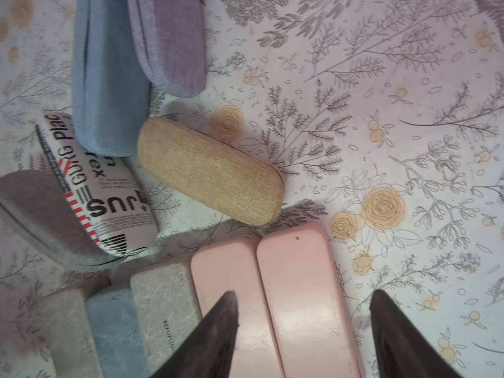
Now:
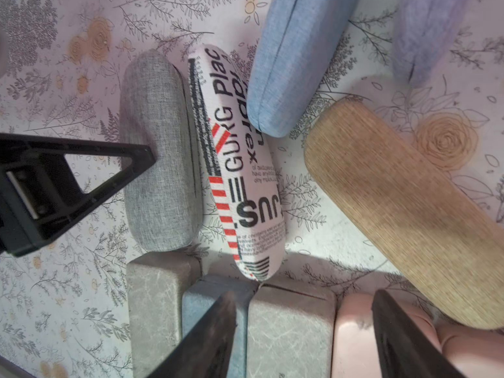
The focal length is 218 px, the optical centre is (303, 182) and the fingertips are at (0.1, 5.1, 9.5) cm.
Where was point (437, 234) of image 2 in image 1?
[215, 174]
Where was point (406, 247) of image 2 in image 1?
[205, 190]
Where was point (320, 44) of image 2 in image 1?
[119, 91]
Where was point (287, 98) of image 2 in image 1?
[102, 127]
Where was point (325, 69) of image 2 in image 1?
[146, 104]
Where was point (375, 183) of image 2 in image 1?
[176, 159]
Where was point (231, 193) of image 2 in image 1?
[80, 198]
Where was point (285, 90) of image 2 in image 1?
[97, 123]
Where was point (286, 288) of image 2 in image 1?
[161, 261]
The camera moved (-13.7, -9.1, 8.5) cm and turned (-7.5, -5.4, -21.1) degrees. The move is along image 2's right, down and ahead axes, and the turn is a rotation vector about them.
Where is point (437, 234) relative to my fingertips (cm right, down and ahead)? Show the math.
In image 1: (215, 174)
Lens distortion: small
Without the rotation = (215, 174) rotated by (7.5, 5.4, 21.1) degrees = (250, 119)
Parallax in x = 250 - 437 = -187 px
Pixels from centre = 250 - 303 = -53 px
Depth = (focal length * move right - pixels from centre * move ahead) / parallax = (218 * (-13.7) - (-53) * 8.5) / (-187) = (-2986.6 - (-450.5)) / (-187) = -2536.1 / (-187) = 13.6 cm
Right of the camera ≈ 8.4 cm
Down from the camera ≈ 3.0 cm
From the fingertips = (right, down, depth) - fingertips = (8.4, 3.0, 13.6) - (0.1, 5.1, 9.5) = (8.3, -2.1, 4.1) cm
Would the fingertips close on that exact spot? no
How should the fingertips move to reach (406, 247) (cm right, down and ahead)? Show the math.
In image 1: (205, 190)
Lens distortion: small
Without the rotation = (205, 190) rotated by (7.5, 5.4, 21.1) degrees = (236, 131)
Parallax in x = 236 - 406 = -170 px
Pixels from centre = 236 - 303 = -67 px
Depth = (focal length * move right - pixels from centre * move ahead) / parallax = (218 * (-13.7) - (-67) * 8.5) / (-170) = (-2986.6 - (-569.5)) / (-170) = -2417.1 / (-170) = 14.2 cm
Right of the camera ≈ 6.7 cm
Down from the camera ≈ 3.9 cm
From the fingertips = (right, down, depth) - fingertips = (6.7, 3.9, 14.2) - (0.1, 5.1, 9.5) = (6.6, -1.2, 4.7) cm
Would the fingertips close on that exact spot? no
